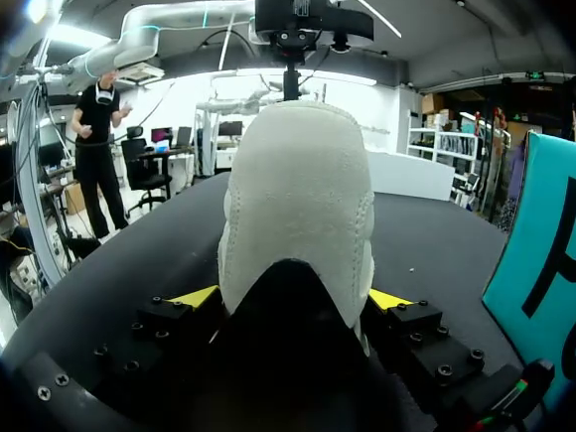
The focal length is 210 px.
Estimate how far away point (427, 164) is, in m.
0.445
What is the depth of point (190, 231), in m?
0.233
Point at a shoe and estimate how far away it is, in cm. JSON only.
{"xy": [295, 202], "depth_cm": 7.8}
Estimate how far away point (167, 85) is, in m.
3.738
